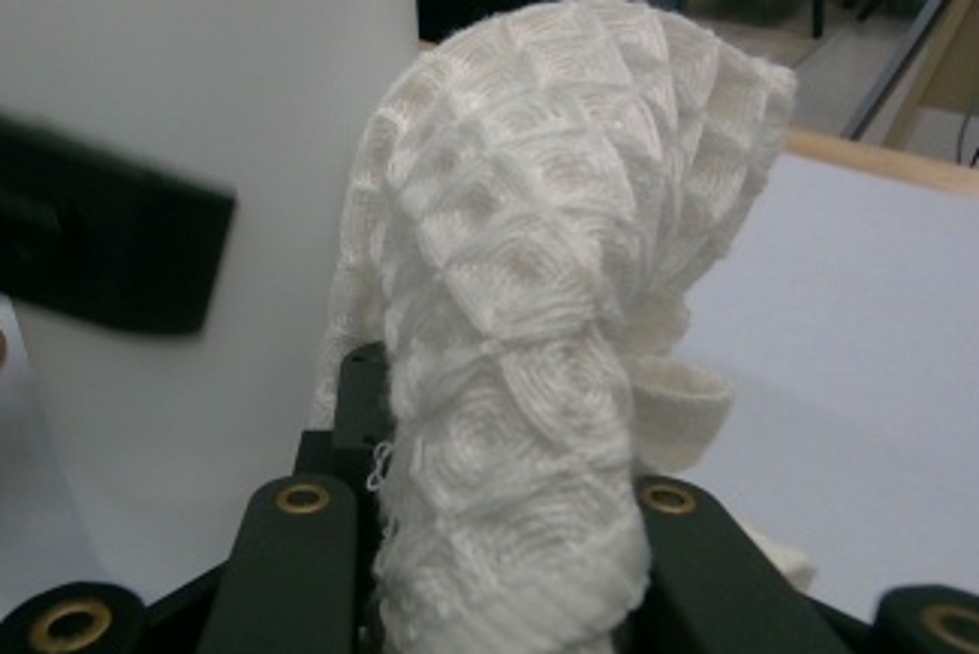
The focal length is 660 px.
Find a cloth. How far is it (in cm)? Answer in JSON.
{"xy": [525, 393], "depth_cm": 6.2}
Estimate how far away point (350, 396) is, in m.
0.095
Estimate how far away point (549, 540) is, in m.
0.059
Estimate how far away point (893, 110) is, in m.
1.337
